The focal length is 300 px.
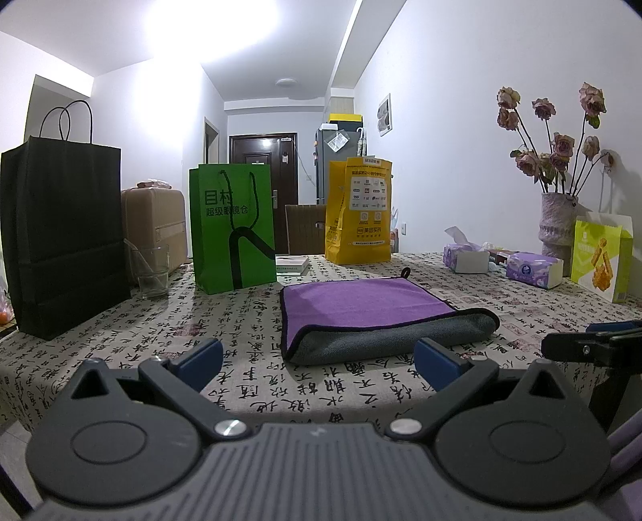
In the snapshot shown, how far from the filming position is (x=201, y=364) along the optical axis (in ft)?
0.377

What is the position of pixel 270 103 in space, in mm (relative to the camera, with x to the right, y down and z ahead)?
(-816, -2724, 4405)

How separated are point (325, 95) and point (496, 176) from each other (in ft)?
13.226

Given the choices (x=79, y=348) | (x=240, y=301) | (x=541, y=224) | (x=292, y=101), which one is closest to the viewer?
(x=79, y=348)

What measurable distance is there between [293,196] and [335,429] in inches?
195.70

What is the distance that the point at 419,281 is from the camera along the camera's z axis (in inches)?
26.35

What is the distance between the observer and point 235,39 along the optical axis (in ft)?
7.893

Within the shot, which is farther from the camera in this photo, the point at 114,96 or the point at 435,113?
the point at 114,96

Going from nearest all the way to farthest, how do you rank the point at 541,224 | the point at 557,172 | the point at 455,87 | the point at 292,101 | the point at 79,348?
the point at 79,348 < the point at 557,172 < the point at 541,224 < the point at 455,87 < the point at 292,101

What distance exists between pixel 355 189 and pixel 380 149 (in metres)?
2.222

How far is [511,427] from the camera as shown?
50mm

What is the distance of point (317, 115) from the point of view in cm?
478.1

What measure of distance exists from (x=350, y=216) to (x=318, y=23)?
2655mm

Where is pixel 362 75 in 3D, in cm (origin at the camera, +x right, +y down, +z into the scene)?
(52.7, -235.2, 309.3)

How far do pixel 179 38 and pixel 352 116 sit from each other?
2.255m

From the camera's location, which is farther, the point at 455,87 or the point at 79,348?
the point at 455,87

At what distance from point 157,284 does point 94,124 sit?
335.5 centimetres

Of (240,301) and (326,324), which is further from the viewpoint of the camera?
(240,301)

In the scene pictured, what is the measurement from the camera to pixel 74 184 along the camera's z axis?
1.228ft

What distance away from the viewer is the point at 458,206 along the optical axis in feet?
4.745

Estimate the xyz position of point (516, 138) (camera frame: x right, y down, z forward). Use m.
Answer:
(0.783, -0.515, 0.921)

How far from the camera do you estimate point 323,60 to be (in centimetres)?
305.1

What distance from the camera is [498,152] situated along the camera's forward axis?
1.054m
